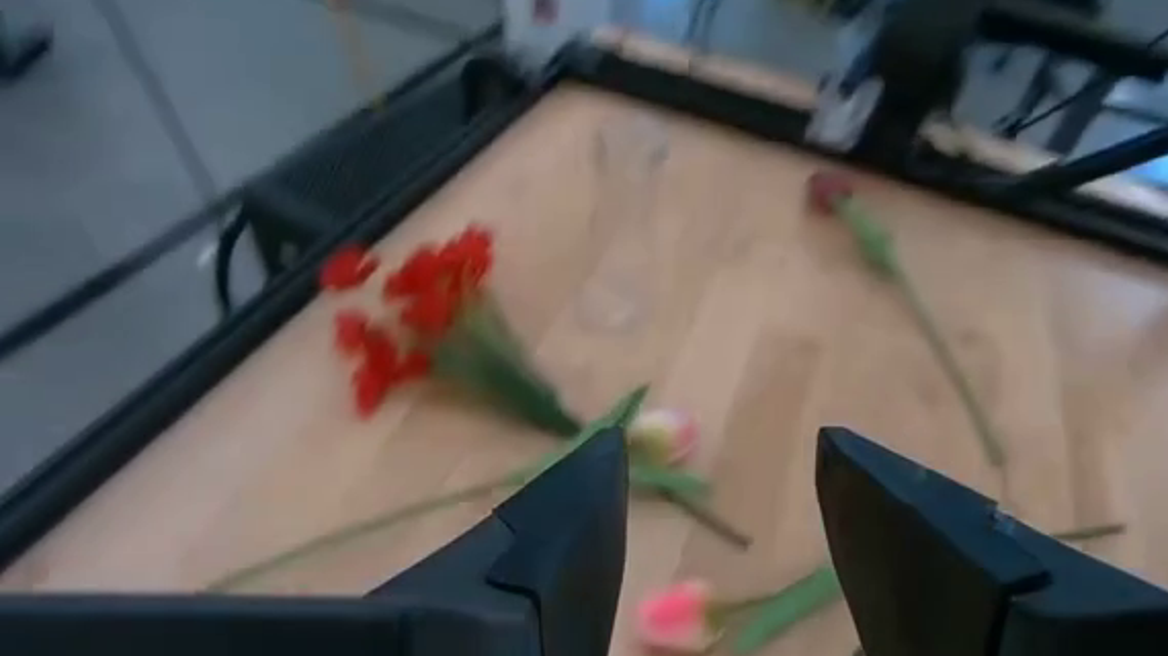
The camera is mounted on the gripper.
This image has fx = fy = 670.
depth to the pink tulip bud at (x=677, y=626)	32.0 cm
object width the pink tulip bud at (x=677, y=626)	3.5 cm
